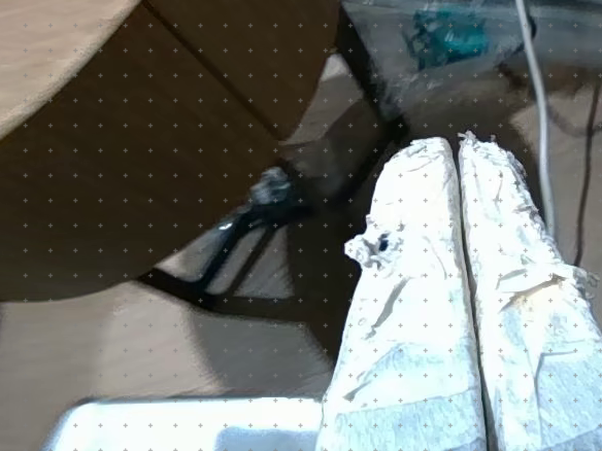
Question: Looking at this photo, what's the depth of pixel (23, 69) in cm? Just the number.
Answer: 31.3

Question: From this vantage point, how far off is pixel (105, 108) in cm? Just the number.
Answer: 32.0

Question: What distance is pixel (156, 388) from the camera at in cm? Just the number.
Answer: 92.6

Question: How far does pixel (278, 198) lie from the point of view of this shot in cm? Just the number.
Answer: 90.1

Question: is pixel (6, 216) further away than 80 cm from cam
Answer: no

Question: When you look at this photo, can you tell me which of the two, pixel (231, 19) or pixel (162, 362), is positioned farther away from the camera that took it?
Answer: pixel (162, 362)

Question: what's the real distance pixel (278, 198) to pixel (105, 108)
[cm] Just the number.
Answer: 58.4

